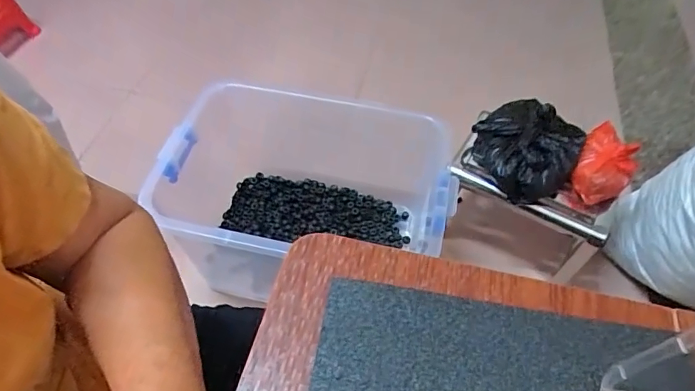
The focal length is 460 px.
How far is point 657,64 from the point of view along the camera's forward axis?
4.430ft

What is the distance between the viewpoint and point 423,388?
0.945 ft

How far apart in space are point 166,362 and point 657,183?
0.943 m

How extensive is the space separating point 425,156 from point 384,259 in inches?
34.00

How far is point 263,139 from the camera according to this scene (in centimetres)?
130.1

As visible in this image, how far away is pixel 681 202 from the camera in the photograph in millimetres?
769

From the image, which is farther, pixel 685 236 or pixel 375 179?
pixel 375 179

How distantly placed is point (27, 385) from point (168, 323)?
80 millimetres

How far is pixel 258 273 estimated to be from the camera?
2.888ft

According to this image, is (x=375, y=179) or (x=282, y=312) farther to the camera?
(x=375, y=179)

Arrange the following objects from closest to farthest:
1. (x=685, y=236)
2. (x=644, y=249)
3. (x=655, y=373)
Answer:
(x=655, y=373), (x=685, y=236), (x=644, y=249)

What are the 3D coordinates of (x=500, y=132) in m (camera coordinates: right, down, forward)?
(0.277, -0.113, 0.835)

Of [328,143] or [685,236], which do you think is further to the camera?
[328,143]

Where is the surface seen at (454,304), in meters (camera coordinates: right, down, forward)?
(0.075, 0.077, 0.322)

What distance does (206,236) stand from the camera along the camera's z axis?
0.671m

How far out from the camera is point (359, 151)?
1237 mm

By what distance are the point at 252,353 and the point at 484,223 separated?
0.841m

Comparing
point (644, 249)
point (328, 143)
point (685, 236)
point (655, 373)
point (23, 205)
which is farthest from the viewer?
point (328, 143)

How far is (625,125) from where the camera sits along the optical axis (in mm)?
1292

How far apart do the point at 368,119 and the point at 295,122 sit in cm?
21.6

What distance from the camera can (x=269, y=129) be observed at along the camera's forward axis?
1.277 metres

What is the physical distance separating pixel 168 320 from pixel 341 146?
1001 mm

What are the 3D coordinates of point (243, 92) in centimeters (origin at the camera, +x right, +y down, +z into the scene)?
(-28.0, -27.6, 124.2)
